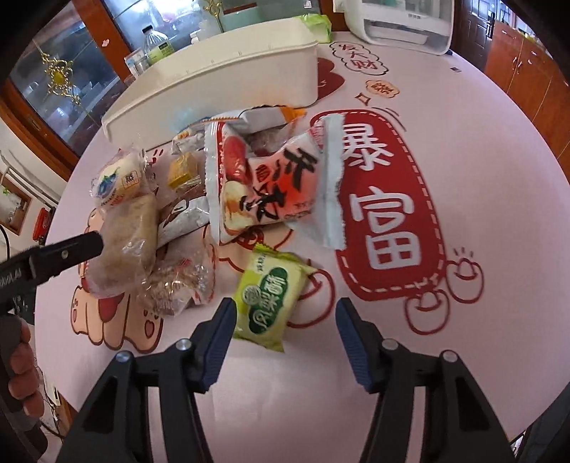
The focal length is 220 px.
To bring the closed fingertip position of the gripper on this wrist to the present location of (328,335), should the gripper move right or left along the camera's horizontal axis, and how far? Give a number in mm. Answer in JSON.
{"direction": "right", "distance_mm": 28}

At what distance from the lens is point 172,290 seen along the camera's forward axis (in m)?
0.142

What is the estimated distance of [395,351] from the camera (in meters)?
0.069

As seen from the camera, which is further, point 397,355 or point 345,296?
point 345,296

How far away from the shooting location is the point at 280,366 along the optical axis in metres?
0.132

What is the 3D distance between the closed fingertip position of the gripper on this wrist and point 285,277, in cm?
1.7

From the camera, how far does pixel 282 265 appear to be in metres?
0.140

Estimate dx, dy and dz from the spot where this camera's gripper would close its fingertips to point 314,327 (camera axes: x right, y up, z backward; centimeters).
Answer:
(1.8, -1.9, -1.0)

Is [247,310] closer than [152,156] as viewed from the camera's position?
Yes

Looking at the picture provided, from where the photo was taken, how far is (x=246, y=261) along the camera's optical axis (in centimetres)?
16.5

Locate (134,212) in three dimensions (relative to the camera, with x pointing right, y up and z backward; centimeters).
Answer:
(-14.1, 3.0, -16.6)

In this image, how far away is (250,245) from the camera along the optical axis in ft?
0.555

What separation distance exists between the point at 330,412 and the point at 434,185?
205 mm

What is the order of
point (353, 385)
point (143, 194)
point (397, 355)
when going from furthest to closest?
point (143, 194)
point (353, 385)
point (397, 355)

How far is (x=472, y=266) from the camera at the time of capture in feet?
0.422

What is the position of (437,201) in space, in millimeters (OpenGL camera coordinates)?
(132, 38, -154)

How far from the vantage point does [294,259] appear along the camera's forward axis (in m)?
0.150

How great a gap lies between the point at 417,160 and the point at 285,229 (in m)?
0.146

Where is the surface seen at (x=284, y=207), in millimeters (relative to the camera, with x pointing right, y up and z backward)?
(0, 20, -116)

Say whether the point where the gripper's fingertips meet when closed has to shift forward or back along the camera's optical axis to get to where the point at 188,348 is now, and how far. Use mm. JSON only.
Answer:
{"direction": "back", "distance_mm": 58}

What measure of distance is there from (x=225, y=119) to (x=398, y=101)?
0.751 ft

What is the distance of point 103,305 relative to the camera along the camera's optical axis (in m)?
0.176

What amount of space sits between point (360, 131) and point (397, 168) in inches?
2.29

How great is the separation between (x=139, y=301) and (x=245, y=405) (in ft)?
0.433

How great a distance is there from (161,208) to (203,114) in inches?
4.96

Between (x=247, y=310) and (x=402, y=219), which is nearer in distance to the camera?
(x=247, y=310)

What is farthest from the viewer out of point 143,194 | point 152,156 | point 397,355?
point 152,156
